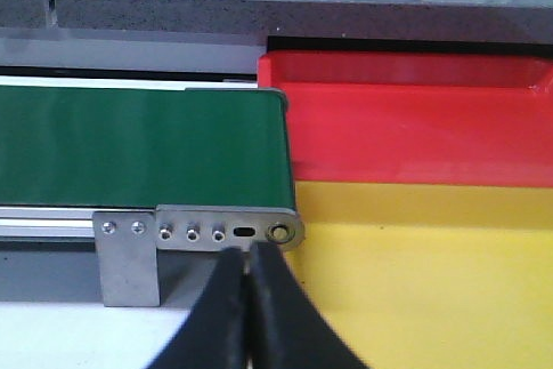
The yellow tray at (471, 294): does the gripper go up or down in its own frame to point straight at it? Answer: Move the gripper down.
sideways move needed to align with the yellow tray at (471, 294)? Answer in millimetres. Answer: 132 mm right, approximately.
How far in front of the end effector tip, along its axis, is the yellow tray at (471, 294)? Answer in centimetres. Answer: About 19.1 cm, forward only.
